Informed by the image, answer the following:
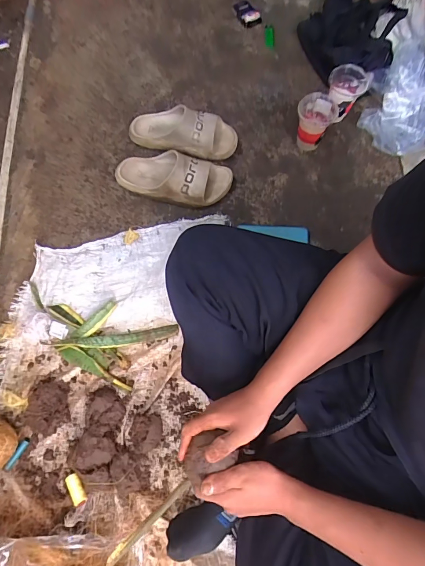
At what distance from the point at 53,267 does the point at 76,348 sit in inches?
8.65

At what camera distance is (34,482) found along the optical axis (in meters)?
0.661

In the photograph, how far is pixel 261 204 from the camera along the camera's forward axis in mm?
877

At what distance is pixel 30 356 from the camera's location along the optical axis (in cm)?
75.9

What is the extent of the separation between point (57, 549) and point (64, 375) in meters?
0.303

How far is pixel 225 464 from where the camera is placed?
450mm

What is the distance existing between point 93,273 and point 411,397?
68.6cm

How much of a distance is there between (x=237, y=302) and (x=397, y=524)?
12.33 inches

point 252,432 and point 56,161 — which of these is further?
point 56,161

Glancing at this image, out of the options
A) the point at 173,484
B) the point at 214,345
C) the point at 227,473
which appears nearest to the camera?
the point at 227,473

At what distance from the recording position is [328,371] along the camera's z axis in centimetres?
48.2

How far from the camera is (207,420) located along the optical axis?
1.551 ft

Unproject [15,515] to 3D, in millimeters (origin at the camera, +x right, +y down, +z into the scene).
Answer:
(-362, 427, 629)

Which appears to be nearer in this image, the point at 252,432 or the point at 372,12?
the point at 252,432

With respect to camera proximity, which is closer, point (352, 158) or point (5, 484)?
point (5, 484)

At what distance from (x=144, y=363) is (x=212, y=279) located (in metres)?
0.328

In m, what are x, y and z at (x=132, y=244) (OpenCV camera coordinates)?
(-0.198, -0.096, 0.845)

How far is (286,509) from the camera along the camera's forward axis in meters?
0.433

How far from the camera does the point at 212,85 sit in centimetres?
103.8

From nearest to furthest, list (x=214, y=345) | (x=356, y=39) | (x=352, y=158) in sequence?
(x=214, y=345)
(x=352, y=158)
(x=356, y=39)

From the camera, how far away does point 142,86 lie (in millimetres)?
1028

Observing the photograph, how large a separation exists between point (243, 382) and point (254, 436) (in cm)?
9.8

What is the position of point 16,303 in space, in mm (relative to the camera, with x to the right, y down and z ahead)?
(-455, 48, 795)
